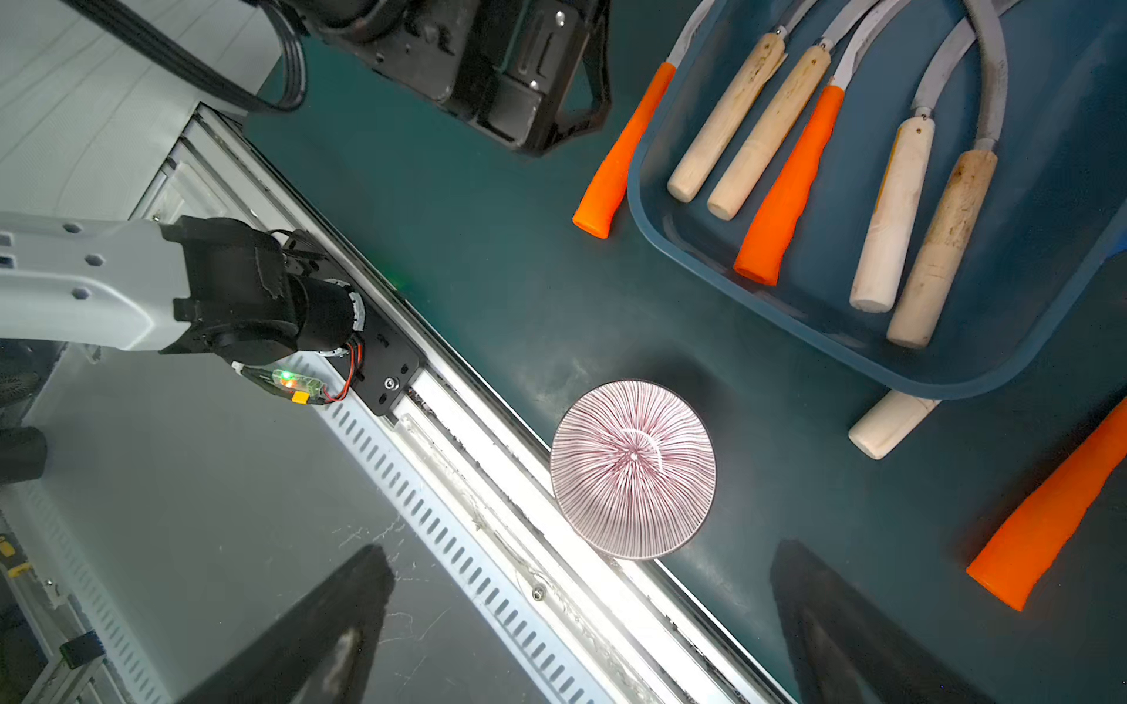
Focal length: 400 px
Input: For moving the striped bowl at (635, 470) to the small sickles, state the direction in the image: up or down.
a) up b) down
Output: a
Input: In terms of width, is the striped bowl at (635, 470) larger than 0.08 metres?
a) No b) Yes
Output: b
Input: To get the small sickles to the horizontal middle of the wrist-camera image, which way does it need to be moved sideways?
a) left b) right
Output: a
